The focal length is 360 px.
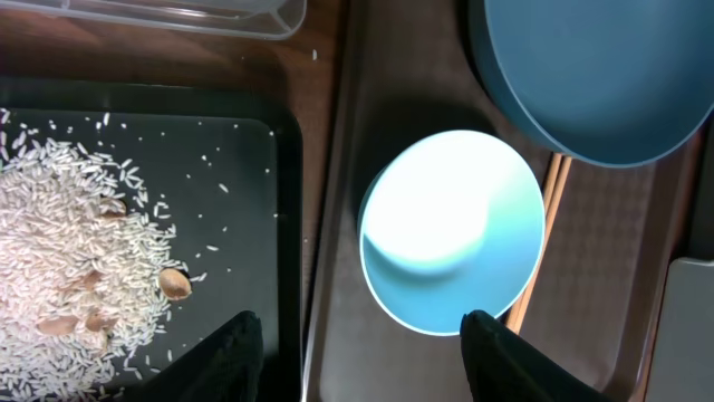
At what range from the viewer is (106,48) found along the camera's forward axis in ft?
0.620

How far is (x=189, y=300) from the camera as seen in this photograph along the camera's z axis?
0.213 m

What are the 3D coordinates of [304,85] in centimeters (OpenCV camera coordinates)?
(-3.4, -7.1, 22.0)

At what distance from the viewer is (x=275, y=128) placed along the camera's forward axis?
215 mm

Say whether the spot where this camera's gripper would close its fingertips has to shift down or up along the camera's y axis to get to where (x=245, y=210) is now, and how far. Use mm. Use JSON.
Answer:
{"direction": "up", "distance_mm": 29}

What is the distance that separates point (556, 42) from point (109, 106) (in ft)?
0.964

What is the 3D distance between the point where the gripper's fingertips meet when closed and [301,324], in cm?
11.1

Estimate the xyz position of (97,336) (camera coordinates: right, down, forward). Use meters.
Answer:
(-0.145, 0.075, 0.199)

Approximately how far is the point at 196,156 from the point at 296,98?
0.067 meters

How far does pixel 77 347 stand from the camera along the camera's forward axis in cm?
19.8

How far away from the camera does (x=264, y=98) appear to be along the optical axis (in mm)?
210

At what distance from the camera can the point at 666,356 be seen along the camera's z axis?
12.94 inches

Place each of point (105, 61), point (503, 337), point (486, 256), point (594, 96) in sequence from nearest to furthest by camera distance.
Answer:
point (503, 337), point (105, 61), point (486, 256), point (594, 96)

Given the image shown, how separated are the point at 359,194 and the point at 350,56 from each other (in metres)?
0.087

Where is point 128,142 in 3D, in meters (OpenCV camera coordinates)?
(-0.125, -0.032, 0.195)

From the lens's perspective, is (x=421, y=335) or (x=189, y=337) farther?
(x=421, y=335)

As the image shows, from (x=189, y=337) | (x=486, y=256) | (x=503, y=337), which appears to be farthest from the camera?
(x=486, y=256)

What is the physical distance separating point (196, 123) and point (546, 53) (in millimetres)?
244

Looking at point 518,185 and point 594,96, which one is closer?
point 518,185

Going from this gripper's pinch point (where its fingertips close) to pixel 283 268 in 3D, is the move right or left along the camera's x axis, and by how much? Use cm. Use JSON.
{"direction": "left", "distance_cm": 4.6}

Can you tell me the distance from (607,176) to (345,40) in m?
0.238

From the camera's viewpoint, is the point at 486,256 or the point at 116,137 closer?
the point at 116,137

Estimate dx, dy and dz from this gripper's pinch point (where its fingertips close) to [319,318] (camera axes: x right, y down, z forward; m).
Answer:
(-0.026, 0.043, 0.143)

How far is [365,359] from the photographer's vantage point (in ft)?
0.826

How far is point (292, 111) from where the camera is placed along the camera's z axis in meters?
0.219

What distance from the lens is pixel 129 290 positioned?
0.201 metres
